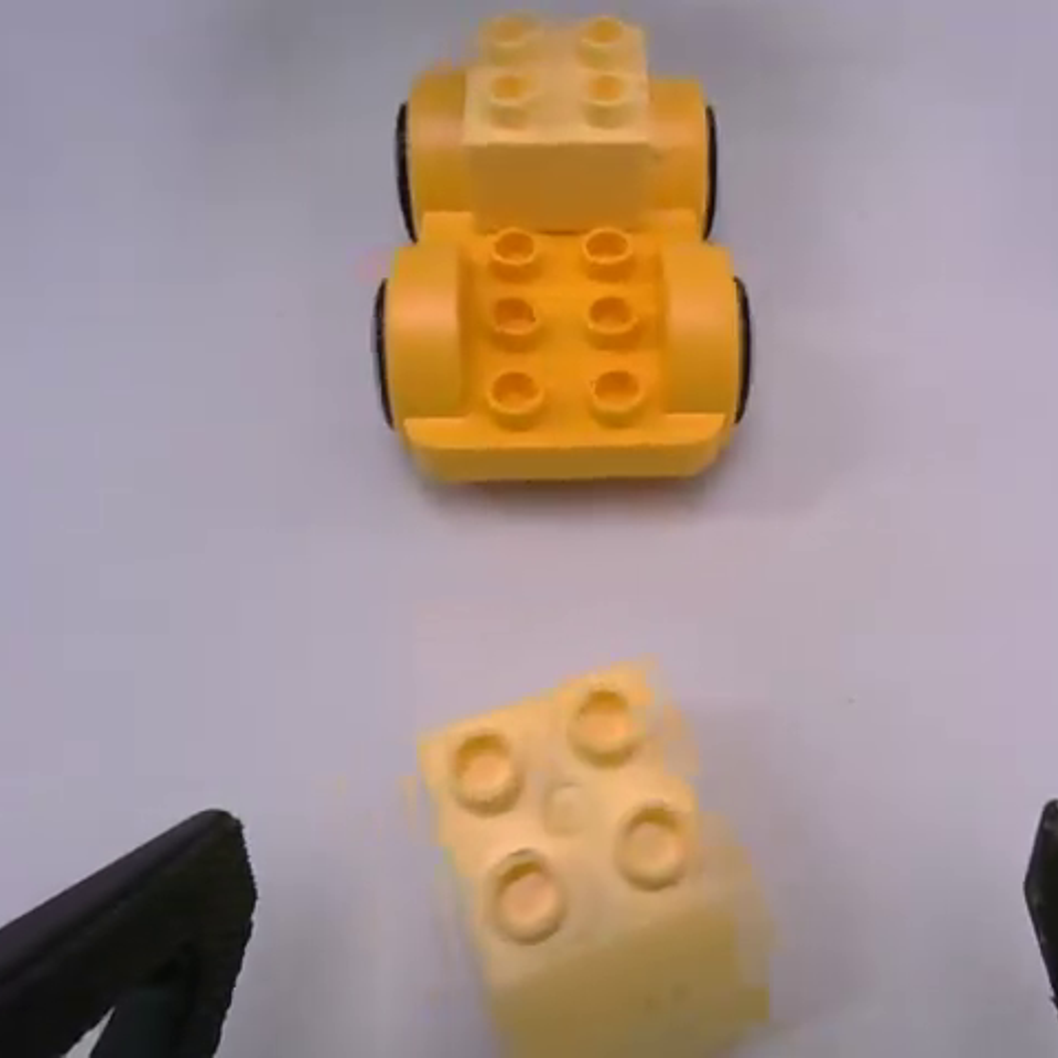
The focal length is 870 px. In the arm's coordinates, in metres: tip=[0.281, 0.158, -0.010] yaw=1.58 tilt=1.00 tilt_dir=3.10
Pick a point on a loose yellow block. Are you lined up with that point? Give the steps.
Loose yellow block: pixel (607, 895)
Spot straight below the gripper: (634, 864)
Offset right in the picture ≈ -0.003 m
Offset up in the picture ≈ -0.003 m
Picture right, in the arm's axes = (cos(yaw), sin(yaw)) = (cos(1.58), sin(1.58)) = (-0.009, 1.000)
Picture up, in the arm's axes = (-sin(yaw), cos(yaw)) = (-1.000, -0.009)
Move = offset right × picture right + offset up × picture up = -0.003 × (-0.009, 1.000) + (-0.003) × (-1.000, -0.009) = (0.003, -0.003) m
Goal = tip + move = (0.281, 0.158) + (0.003, -0.003) = (0.284, 0.155) m
Distance to move = √(0.003² + (-0.003)²) = 0.004 m
Lined up (within 0.02 m)? 0.004 < 0.02, so yes
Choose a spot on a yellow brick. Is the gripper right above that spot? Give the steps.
Yellow brick: pixel (558, 153)
Spot straight below the gripper: (634, 864)
Offset right in the picture ≈ -0.013 m
Offset up in the picture ≈ 0.110 m
Picture right, in the arm's axes = (cos(yaw), sin(yaw)) = (cos(1.58), sin(1.58)) = (-0.009, 1.000)
Picture up, in the arm's axes = (-sin(yaw), cos(yaw)) = (-1.000, -0.009)
Move = offset right × picture right + offset up × picture up = -0.013 × (-0.009, 1.000) + 0.110 × (-1.000, -0.009) = (-0.110, -0.014) m
Goal = tip + move = (0.281, 0.158) + (-0.110, -0.014) = (0.171, 0.144) m
Distance to move = √((-0.110)² + (-0.014)²) = 0.111 m
Lined up (within 0.02 m)? 0.111 ≥ 0.02, so no
